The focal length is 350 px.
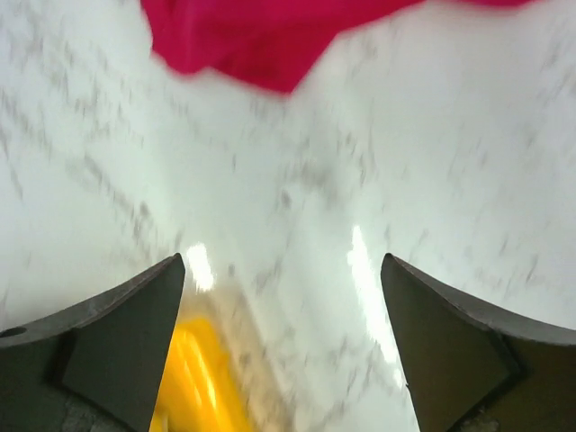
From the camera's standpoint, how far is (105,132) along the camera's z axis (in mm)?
315

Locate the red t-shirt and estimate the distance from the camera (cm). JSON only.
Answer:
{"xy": [270, 36], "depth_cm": 28.5}

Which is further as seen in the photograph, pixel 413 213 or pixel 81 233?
pixel 81 233

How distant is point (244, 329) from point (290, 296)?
0.173 feet

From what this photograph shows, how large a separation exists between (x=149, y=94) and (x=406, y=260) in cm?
26.8

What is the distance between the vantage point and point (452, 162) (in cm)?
29.5

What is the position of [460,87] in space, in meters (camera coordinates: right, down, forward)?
(0.144, -0.107, 0.289)

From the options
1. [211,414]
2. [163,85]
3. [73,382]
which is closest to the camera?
[73,382]

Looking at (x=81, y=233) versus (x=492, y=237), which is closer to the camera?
(x=492, y=237)

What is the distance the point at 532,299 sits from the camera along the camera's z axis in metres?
0.30

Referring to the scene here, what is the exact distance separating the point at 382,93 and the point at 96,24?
25.7 cm

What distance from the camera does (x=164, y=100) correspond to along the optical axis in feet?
1.01

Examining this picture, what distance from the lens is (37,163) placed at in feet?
1.06

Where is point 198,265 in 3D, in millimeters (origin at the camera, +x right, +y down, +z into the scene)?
(-80, 44, 318)

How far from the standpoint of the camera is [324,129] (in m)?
0.30

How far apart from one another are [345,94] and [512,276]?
211 mm

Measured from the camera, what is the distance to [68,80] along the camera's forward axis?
0.31m

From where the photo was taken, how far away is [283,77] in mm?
294
